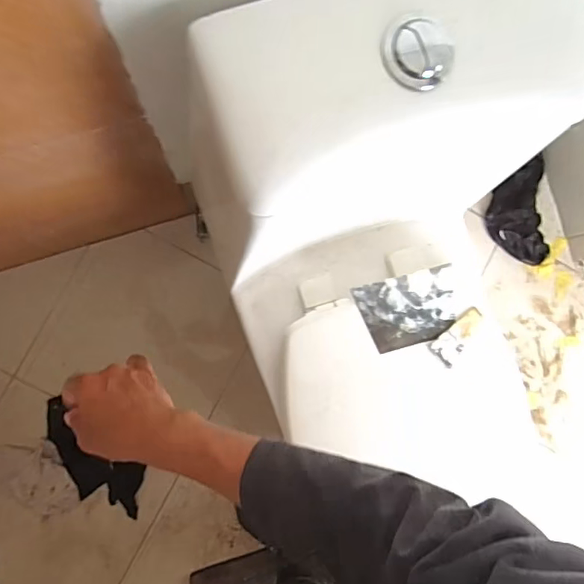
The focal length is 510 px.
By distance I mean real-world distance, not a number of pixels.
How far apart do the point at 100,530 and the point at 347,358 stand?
77.8 centimetres

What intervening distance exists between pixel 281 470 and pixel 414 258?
1.479ft

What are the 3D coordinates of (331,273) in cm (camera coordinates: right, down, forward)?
(5.8, -2.7, 74.9)

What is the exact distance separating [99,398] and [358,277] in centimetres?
42.6

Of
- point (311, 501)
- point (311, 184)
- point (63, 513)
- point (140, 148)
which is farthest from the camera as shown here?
point (63, 513)

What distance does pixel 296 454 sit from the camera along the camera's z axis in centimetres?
39.1

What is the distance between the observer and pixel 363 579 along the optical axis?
34.1 centimetres

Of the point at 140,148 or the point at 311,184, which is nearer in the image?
the point at 140,148

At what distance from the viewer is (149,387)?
479mm

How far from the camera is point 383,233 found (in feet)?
2.484

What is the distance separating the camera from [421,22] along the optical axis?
0.365m

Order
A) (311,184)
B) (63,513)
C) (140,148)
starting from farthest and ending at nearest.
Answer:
(63,513) > (311,184) > (140,148)

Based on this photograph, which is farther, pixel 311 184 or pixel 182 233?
pixel 182 233

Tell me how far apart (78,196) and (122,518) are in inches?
29.34

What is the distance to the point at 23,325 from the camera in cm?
111.0

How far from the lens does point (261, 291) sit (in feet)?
2.405

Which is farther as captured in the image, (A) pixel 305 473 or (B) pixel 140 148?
(B) pixel 140 148

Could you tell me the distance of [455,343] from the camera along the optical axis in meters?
0.722

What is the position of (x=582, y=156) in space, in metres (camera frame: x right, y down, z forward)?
(0.640, -0.299, 1.120)

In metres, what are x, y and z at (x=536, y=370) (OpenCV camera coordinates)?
(0.594, 0.191, 1.233)

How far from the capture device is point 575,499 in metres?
1.486

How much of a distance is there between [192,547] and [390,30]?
3.746 feet

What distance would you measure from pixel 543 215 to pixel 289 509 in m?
1.097
